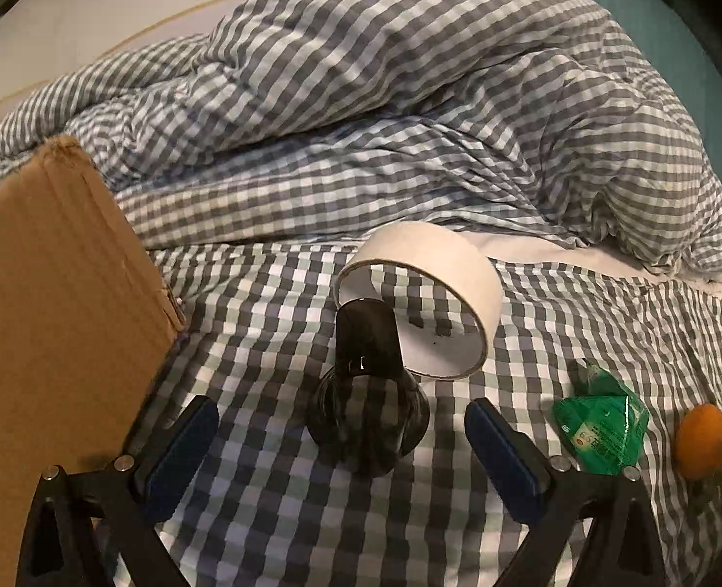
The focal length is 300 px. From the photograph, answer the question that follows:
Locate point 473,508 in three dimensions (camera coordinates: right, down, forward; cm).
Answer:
(5.3, 9.6, 10.5)

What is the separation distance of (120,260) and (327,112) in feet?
0.649

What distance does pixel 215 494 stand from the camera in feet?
0.346

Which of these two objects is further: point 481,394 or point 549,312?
point 549,312

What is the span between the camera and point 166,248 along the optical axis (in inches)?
10.74

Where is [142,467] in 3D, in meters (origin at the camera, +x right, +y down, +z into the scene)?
(-0.058, 0.046, 0.055)

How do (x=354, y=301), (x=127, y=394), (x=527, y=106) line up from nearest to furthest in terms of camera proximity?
(x=127, y=394) < (x=354, y=301) < (x=527, y=106)

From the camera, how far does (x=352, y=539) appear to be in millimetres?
93

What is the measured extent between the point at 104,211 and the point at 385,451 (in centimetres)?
15.9

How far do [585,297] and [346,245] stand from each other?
0.740 feet

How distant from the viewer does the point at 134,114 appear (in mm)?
202

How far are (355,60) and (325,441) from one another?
0.249 meters

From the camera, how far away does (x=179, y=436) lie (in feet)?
0.237

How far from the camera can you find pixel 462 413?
14.3cm

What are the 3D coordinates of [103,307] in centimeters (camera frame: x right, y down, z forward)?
(-9.8, 0.3, 8.5)

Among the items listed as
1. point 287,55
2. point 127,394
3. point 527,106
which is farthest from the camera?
point 527,106

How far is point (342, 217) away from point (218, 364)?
172 mm

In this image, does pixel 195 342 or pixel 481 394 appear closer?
pixel 481 394

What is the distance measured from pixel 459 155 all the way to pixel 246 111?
0.194 m

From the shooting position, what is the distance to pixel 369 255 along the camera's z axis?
5.13 inches

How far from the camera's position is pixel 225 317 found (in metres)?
0.194

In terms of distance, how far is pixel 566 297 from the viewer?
0.215 metres

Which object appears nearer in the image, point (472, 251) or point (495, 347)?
point (472, 251)
